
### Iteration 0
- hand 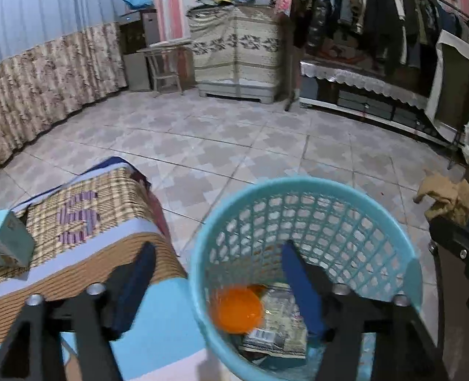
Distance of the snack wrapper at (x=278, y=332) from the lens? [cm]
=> 28.0
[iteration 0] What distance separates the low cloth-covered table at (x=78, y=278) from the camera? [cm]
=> 19.0

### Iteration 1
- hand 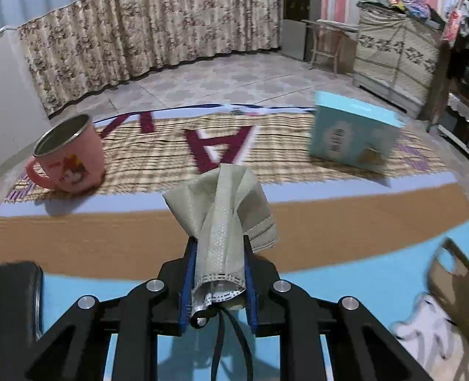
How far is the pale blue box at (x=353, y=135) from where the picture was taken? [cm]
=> 22.4
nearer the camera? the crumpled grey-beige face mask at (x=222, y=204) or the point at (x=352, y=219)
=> crumpled grey-beige face mask at (x=222, y=204)
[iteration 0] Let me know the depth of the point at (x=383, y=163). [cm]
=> 118.1
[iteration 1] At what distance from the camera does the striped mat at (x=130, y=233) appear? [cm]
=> 18.4
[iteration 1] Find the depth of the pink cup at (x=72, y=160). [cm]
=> 17.6
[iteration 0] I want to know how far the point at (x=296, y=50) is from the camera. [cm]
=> 163.4
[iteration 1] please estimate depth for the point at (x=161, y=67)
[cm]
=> 193.8
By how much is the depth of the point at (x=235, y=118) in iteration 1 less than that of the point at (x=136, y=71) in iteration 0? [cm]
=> 190.0
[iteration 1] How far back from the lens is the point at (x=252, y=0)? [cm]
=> 187.5
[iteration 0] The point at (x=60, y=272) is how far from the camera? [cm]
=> 19.2
